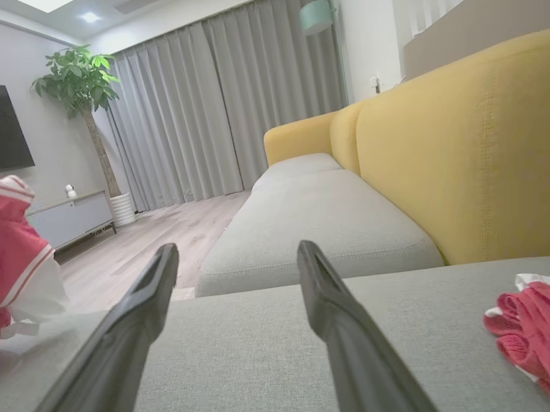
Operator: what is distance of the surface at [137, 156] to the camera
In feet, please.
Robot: 13.2 ft from the camera.
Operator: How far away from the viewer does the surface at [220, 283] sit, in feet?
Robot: Estimated at 2.2 ft.
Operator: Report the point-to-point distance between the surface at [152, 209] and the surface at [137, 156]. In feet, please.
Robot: 2.6 ft or so.
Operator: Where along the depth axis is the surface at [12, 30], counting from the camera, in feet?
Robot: Looks like 8.5 ft.
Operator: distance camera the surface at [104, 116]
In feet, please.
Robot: Maybe 12.3 ft.
